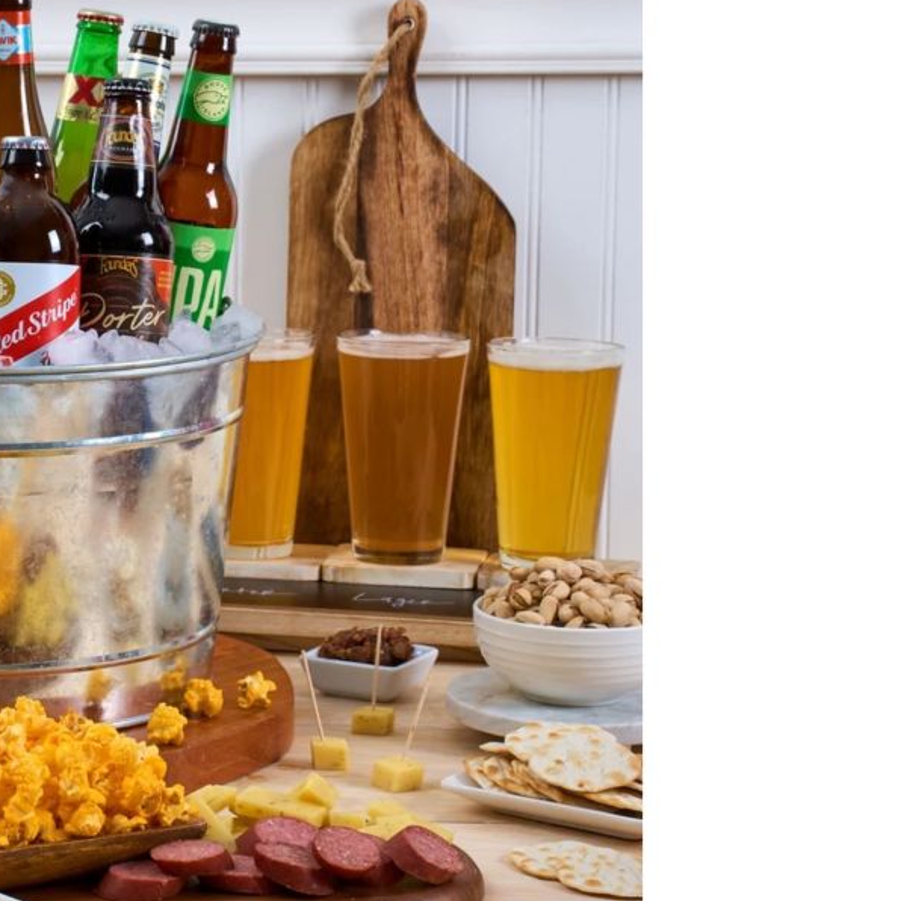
<question>Could a parallel gripper set to 0.4 ft close around the glass of beer at (401, 437)? Answer yes or no.</question>
<answer>yes</answer>
<question>Estimate how far from the lens the brown beer bottle at (200, 177) is.</question>
<answer>6 ft</answer>
<question>Can you tell how far the glass of beer at (401, 437) is from the camera?</question>
<answer>7 ft</answer>
<question>Distance of the wooden serving tray at (9, 857) from the lens?</question>
<answer>5 ft</answer>
